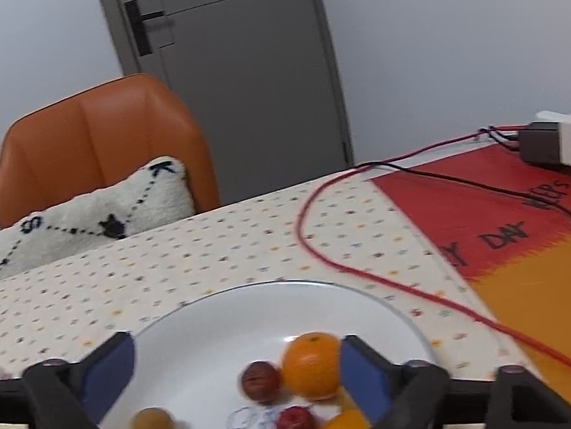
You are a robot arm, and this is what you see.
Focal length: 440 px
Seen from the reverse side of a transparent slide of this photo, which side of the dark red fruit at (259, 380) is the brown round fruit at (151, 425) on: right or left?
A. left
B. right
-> B
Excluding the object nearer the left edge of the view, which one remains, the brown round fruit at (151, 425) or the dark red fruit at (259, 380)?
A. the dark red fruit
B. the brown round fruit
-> A
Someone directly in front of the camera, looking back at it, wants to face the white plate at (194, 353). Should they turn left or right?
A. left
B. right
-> B
